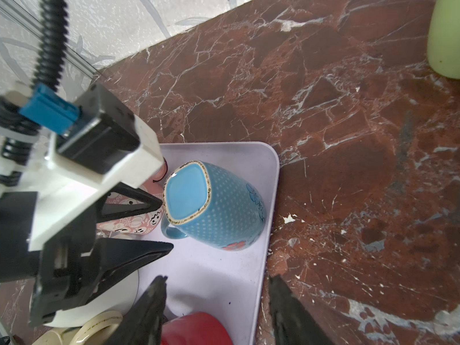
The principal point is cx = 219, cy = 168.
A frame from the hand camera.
- I need the 3D location of the blue mug in the camera's coordinate frame (x forward, y left, z up). What is it in centimetres?
= 15.7, 0.0, -2.7
